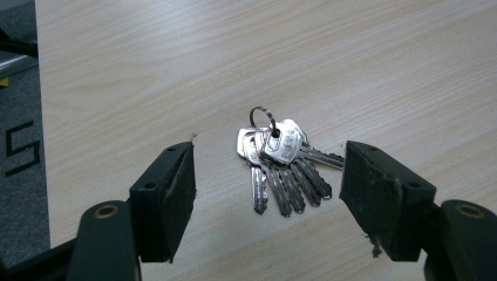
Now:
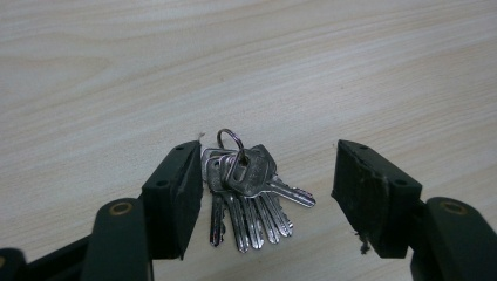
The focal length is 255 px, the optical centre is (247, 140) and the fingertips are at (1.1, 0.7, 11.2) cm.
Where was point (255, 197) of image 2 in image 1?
[291, 164]
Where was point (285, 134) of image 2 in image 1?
[311, 110]
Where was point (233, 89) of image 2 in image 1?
[259, 82]
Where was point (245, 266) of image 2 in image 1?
[291, 230]
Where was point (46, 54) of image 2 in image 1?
[109, 81]
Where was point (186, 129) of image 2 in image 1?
[224, 117]
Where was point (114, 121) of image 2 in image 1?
[164, 121]
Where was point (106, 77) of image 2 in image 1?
[154, 89]
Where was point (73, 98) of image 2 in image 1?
[130, 108]
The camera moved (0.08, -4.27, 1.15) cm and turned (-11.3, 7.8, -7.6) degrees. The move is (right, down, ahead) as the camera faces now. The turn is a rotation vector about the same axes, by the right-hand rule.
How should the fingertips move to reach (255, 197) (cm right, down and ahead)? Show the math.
Match in image 1: (291, 164)
Lens distortion: small
Without the rotation = (291, 164) rotated by (11.3, -7.8, 7.6) degrees = (256, 117)
Shift in y = 117 − 197 = -80 px
Pixels from centre = 117 − 140 = -23 px
Depth = (focal length × move down − pixels from centre × move ahead) / shift = (255 × (-4.27) − (-23) × 1.15) / (-80) = (-1088.85 − (-26.45)) / (-80) = -1062.4 / (-80) = 13.3 cm
Right of the camera = (x − centre x) × depth / focal length = (255 − 247) × 13.3 / 255 = 0.4 cm
Down from the camera = (y − centre y) × depth / focal length = (197 − 140) × 13.3 / 255 = 3.0 cm
Offset = (right, down, depth) − fingertips = (0.4, 3.0, 13.3) − (1.1, 0.7, 11.2) = (-0.7, 2.3, 2.1) cm
Between the fingers? no
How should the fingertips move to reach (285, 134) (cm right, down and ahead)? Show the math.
Match in image 1: (311, 110)
Lens distortion: small
Without the rotation = (311, 110) rotated by (11.3, -7.8, 7.6) degrees = (284, 65)
Shift in y = 65 − 134 = -69 px
Pixels from centre = 65 − 140 = -75 px
Depth = (focal length × move down − pixels from centre × move ahead) / shift = (255 × (-4.27) − (-75) × 1.15) / (-69) = (-1088.85 − (-86.25)) / (-69) = -1002.6 / (-69) = 14.5 cm
Right of the camera = (x − centre x) × depth / focal length = (285 − 247) × 14.5 / 255 = 2.2 cm
Down from the camera = (y − centre y) × depth / focal length = (134 − 140) × 14.5 / 255 = -0.3 cm
Offset = (right, down, depth) − fingertips = (2.2, -0.3, 14.5) − (1.1, 0.7, 11.2) = (1.1, -1.0, 3.3) cm
Between the fingers? no
